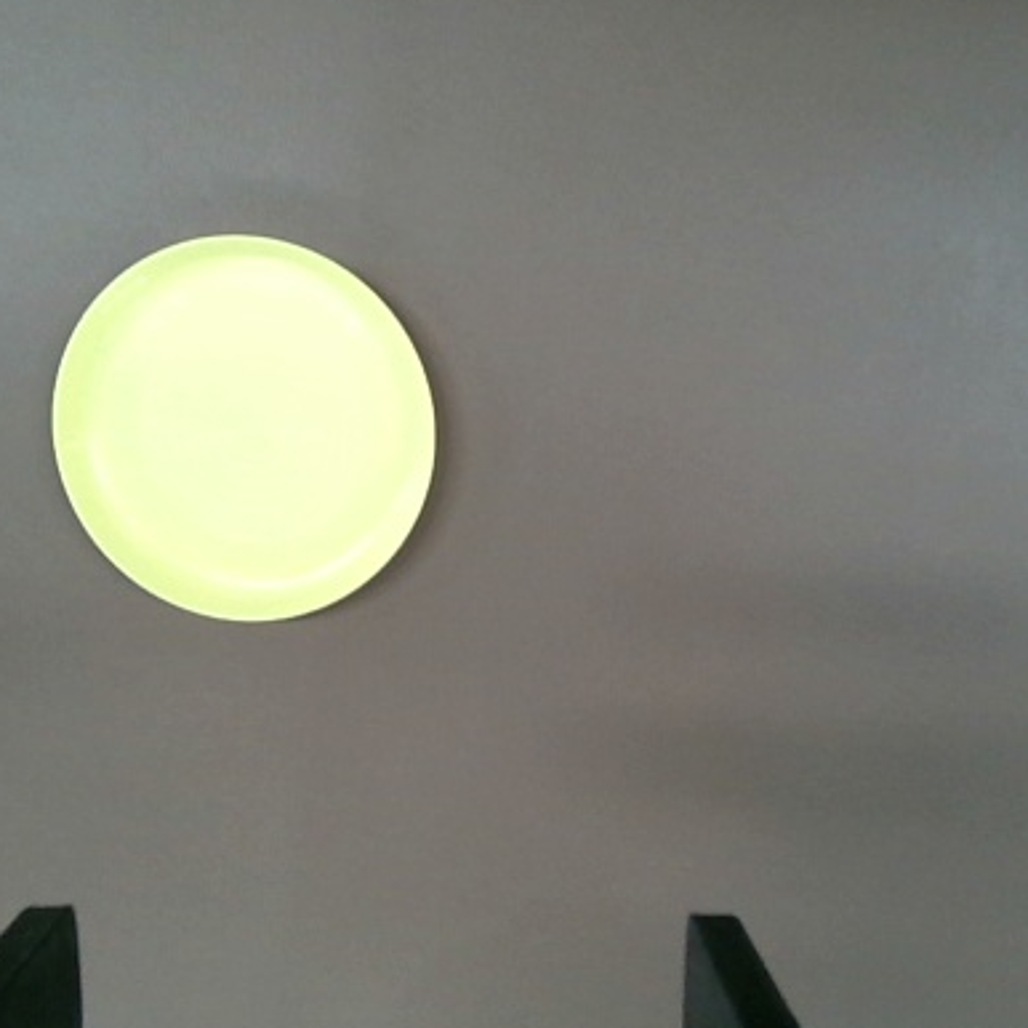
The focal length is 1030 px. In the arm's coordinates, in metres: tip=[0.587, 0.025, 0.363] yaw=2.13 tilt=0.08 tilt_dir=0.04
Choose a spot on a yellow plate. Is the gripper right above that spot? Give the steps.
Yellow plate: pixel (246, 438)
Where the gripper would land: (462, 546)
Offset right in the picture ≈ -0.107 m
Offset up in the picture ≈ 0.055 m
Picture right, in the arm's axes = (cos(yaw), sin(yaw)) = (cos(2.13), sin(2.13)) = (-0.531, 0.848)
Picture up, in the arm's axes = (-sin(yaw), cos(yaw)) = (-0.848, -0.531)
Move = offset right × picture right + offset up × picture up = -0.107 × (-0.531, 0.848) + 0.055 × (-0.848, -0.531) = (0.010, -0.120) m
Goal = tip + move = (0.587, 0.025) + (0.010, -0.120) = (0.597, -0.095) m
Distance to move = √(0.010² + (-0.120)²) = 0.120 m
Lined up (within 0.02 m)? 0.120 ≥ 0.02, so no
